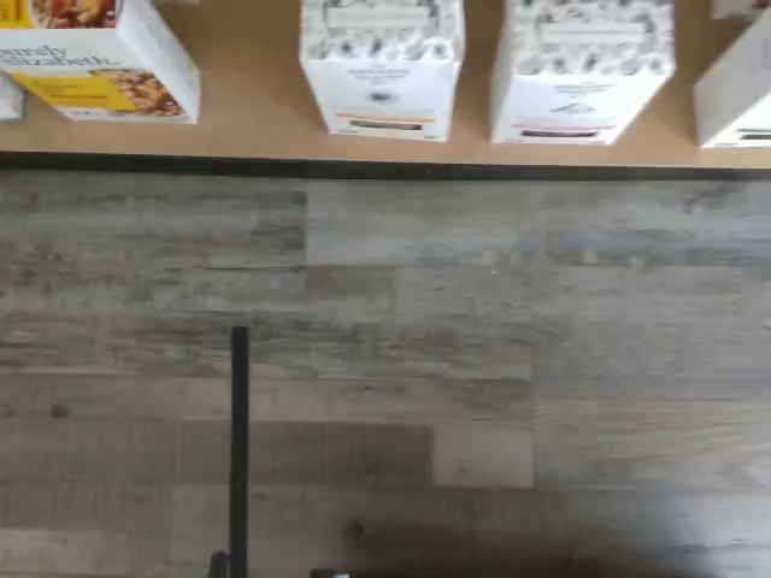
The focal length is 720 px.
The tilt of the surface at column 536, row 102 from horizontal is 89 degrees.
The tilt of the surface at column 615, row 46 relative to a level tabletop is 7 degrees.
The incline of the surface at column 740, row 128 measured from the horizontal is 89 degrees.
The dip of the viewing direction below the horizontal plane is 83 degrees.
